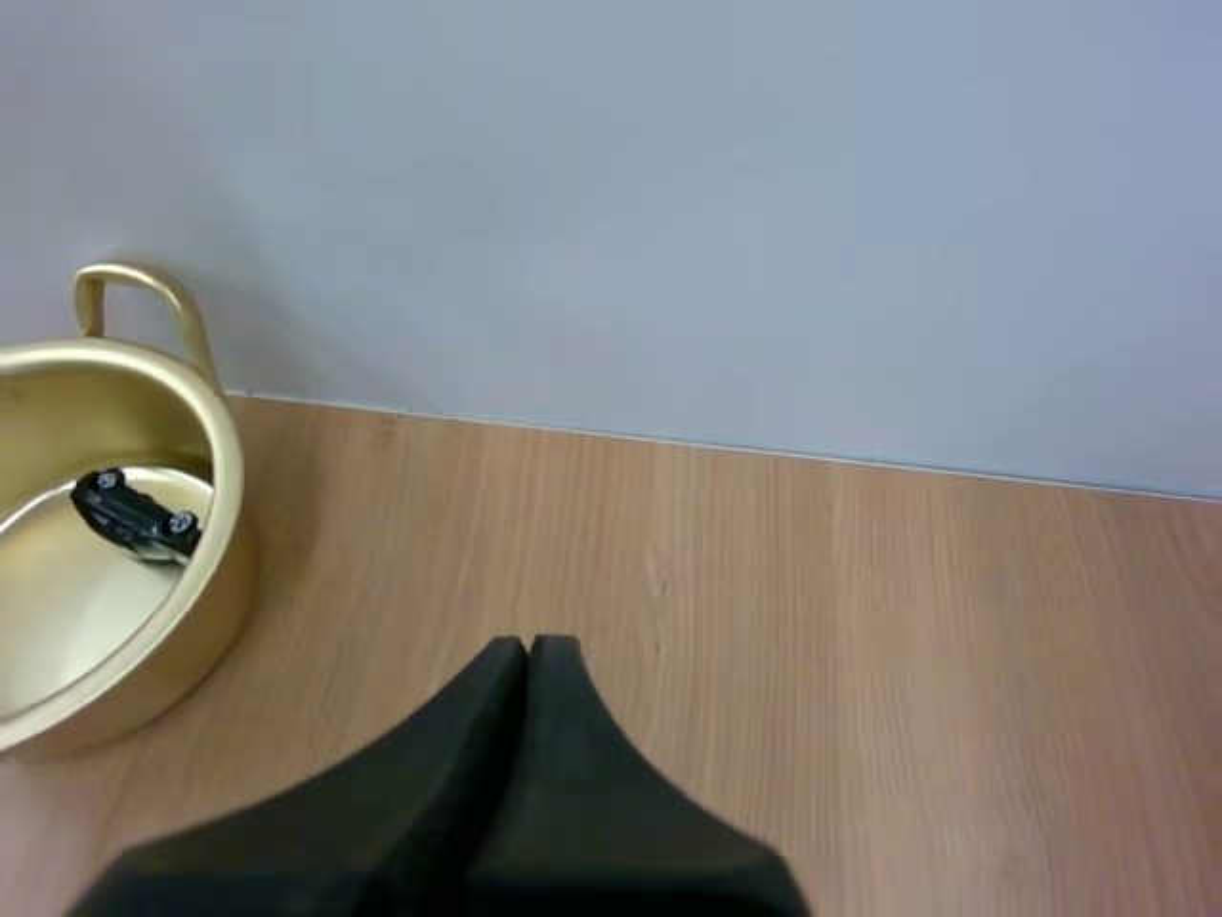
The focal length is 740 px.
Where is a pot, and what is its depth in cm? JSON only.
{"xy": [107, 631], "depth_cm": 30.1}
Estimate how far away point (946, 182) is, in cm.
22.2
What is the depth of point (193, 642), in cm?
27.2
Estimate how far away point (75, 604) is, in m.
0.306
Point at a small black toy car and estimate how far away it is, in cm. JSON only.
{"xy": [163, 535], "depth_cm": 30.6}
